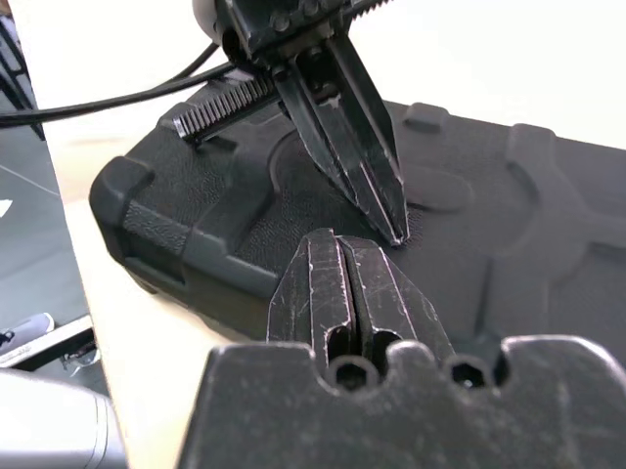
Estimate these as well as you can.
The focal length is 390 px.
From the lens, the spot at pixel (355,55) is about 14 cm away.
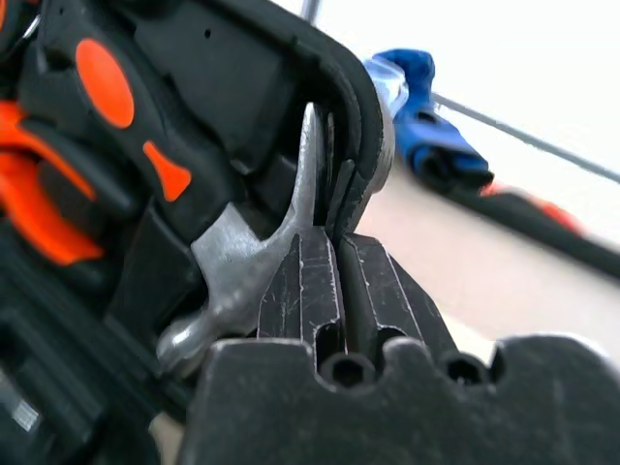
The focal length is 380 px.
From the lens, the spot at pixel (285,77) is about 12 cm away.
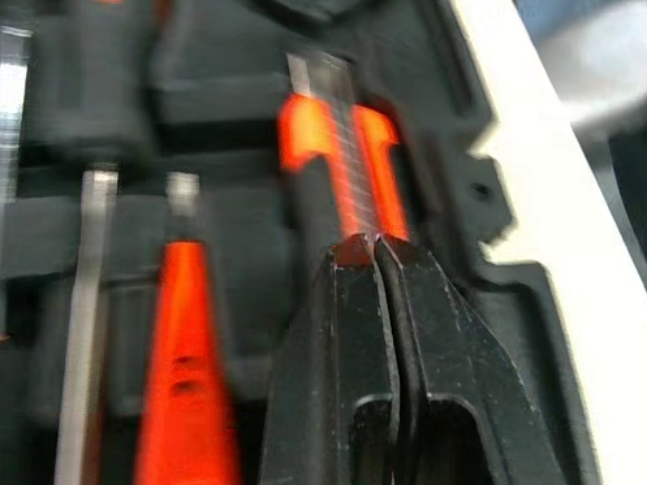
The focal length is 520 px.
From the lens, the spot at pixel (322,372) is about 6 cm away.
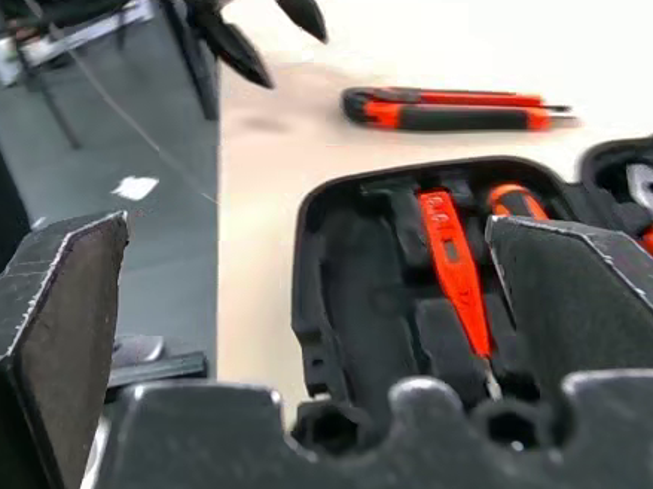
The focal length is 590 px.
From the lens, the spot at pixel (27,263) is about 7 cm away.
